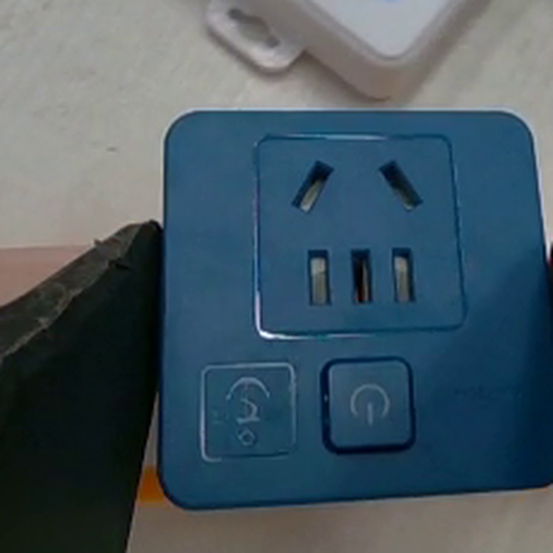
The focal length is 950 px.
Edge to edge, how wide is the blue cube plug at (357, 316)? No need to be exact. 57 mm.
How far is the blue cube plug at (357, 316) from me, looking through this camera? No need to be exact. 140 mm.
